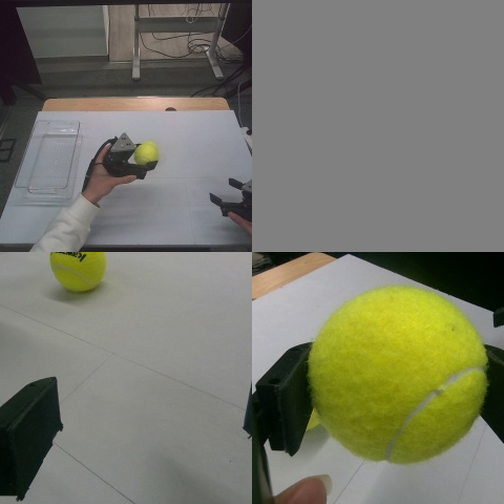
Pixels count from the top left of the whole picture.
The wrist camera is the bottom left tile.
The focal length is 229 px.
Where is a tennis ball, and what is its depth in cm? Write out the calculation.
Location: (78, 269)
Edges: (53, 271), (105, 271)
Size in the image = 105 - 53 = 52 px
Actual size ≈ 6.1 cm
Depth = focal length * actual size / size in the image = 229 * 6.1 / 52 = 26.9 cm
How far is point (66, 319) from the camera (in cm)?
25.5
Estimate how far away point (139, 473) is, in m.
0.137
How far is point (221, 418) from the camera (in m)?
0.158
